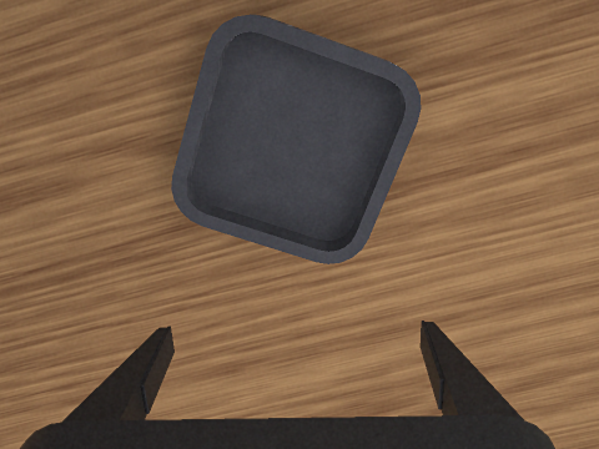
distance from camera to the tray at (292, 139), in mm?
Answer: 292 mm.
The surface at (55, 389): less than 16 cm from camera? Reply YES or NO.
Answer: NO
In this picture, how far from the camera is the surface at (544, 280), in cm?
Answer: I'd say 32.4 cm.
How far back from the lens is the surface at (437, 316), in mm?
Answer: Its depth is about 334 mm.
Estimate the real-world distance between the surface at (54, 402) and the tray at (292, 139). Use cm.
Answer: Estimated: 23.6 cm.
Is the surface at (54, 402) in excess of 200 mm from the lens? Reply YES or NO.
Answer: YES
